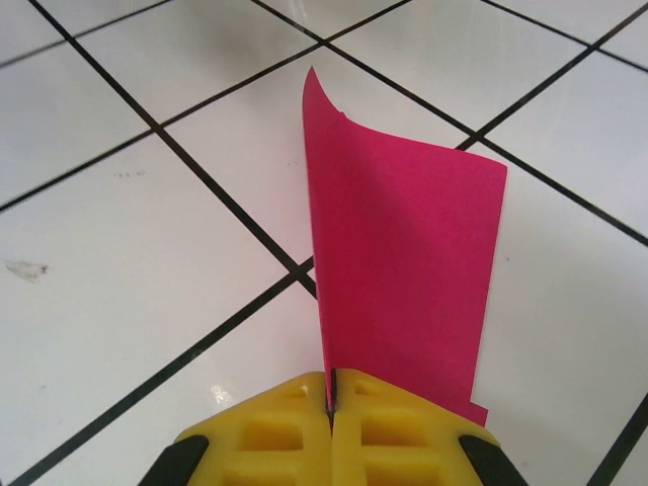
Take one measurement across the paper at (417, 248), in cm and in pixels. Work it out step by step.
Physical size ≈ 6.2 cm
Edge pixels: (314, 240), (492, 255)
Apparent size = √((492 - 314)² + (255 - 240)²) = 179 px
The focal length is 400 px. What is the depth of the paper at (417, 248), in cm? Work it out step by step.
Depth = focal length · physical size / apparent size = 400 · 6.2 / 179 = 13.9 cm
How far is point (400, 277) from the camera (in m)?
0.13
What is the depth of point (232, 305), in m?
0.13
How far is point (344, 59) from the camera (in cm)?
20.5
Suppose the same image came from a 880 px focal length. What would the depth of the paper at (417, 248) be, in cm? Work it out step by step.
Depth = focal length · physical size / apparent size = 880 · 6.2 / 179 = 30.5 cm
